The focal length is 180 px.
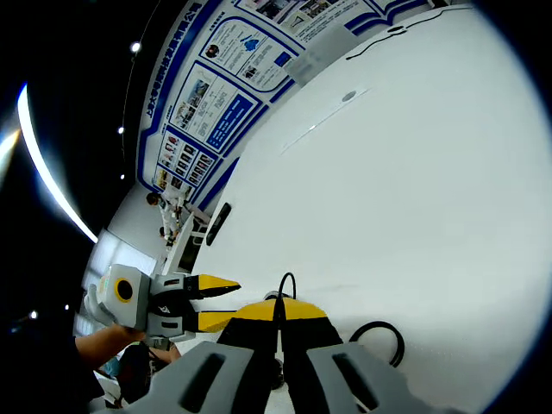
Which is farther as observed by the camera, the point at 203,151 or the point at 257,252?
the point at 203,151

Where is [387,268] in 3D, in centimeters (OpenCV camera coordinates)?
(8.7, 4.4, 12.4)

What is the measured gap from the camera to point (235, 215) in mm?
514

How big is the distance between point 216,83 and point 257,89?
0.520 meters

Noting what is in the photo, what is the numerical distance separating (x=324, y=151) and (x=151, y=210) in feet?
14.890

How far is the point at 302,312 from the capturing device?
0.086 meters

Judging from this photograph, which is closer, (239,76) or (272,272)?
(272,272)

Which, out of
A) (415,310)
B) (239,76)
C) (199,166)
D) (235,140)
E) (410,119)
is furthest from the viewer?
(199,166)

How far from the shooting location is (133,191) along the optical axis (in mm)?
3435

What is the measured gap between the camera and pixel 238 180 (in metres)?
0.714

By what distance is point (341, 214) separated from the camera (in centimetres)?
19.7

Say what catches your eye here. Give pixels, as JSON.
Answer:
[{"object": "thin rubber ring", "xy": [286, 276]}]

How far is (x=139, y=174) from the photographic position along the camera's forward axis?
3.255 m

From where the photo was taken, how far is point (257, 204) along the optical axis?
0.415m

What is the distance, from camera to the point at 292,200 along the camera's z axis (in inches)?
11.74

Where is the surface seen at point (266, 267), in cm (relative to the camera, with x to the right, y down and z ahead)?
(-1.8, 7.9, 25.9)

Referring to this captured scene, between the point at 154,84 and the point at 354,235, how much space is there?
9.891 ft

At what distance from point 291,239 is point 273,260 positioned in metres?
0.041
